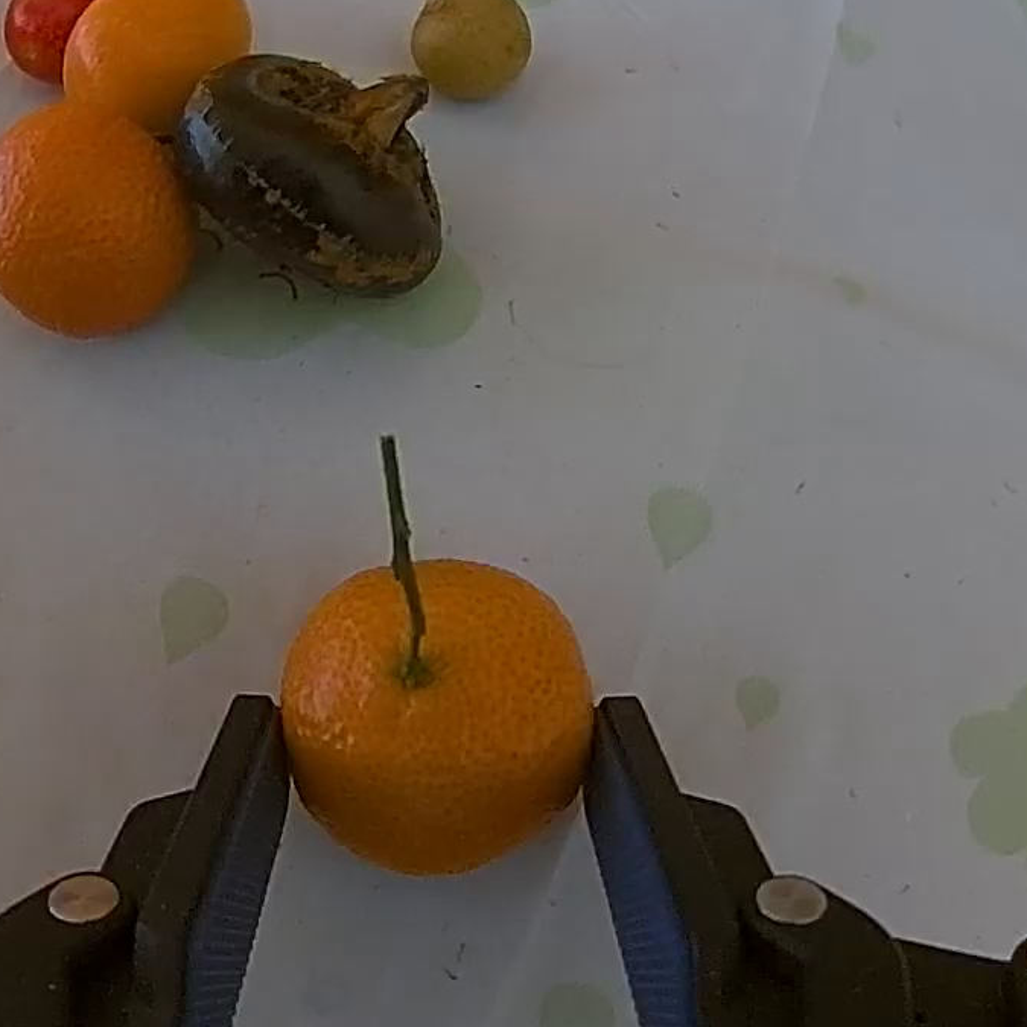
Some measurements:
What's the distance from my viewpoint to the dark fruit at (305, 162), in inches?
5.1 in
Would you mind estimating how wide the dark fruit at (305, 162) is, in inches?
1.6 in
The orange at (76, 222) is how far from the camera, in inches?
5.1 in
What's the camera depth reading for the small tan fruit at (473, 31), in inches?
6.5 in
